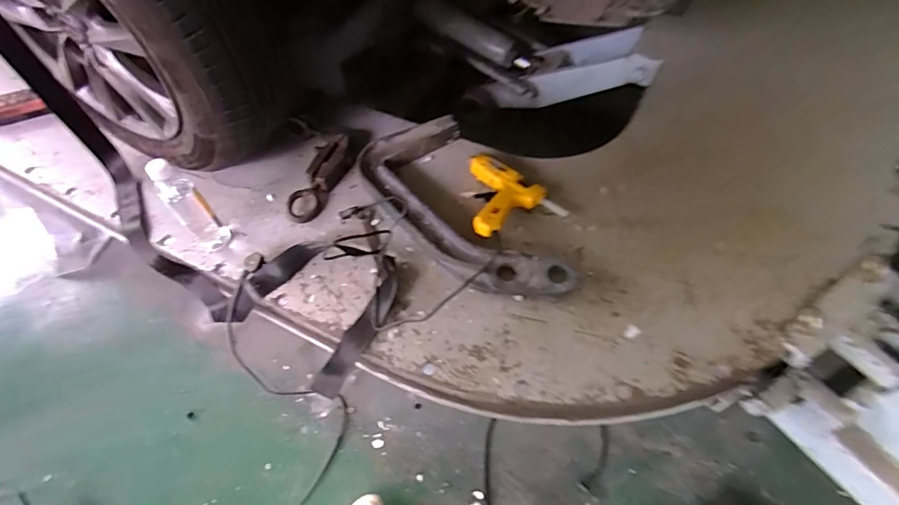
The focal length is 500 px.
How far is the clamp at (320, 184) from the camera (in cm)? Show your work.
Edges: (347, 135), (291, 220)
Real size ~ 20.6 cm
Size in the image = sqrt((347 - 291)**2 + (220 - 135)**2) = 102 px
Depth = focal length * real size / size in the image = 500 * 20.6 / 102 = 101.0 cm
